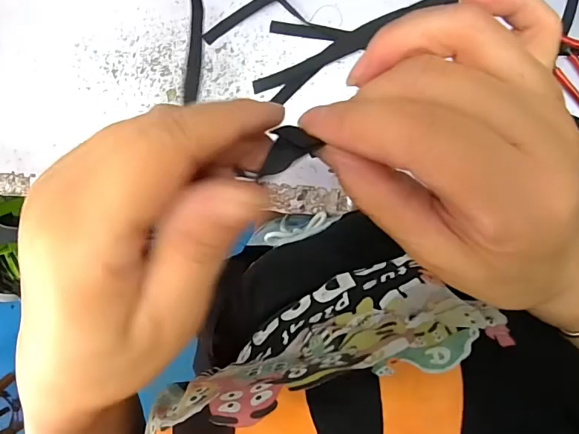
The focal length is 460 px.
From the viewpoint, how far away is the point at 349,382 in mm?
179

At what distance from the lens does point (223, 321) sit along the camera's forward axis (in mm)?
361

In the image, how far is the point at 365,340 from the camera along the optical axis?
0.672 feet

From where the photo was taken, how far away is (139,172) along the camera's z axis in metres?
0.115

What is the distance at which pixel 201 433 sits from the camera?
0.183 meters

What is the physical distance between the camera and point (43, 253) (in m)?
0.113

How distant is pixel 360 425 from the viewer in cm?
16.7

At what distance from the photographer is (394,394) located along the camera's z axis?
167 millimetres

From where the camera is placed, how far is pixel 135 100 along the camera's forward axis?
0.450 metres
